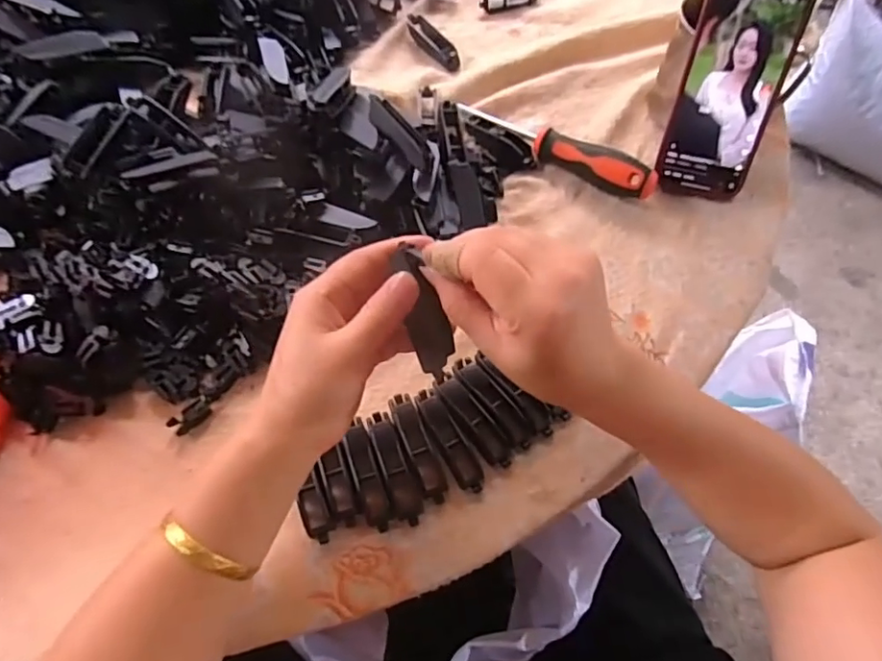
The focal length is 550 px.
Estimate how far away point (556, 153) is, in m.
0.470
